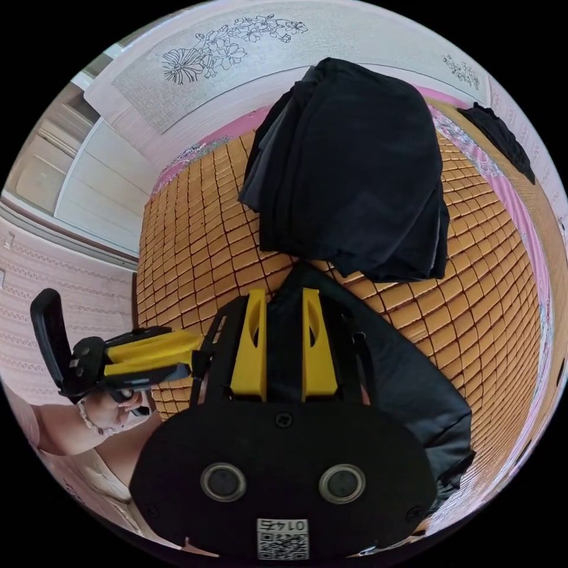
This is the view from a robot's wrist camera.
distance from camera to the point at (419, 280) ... 17.1 centimetres
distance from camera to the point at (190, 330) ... 28.5 centimetres
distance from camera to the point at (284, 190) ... 20.0 centimetres
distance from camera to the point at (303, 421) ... 4.3 centimetres
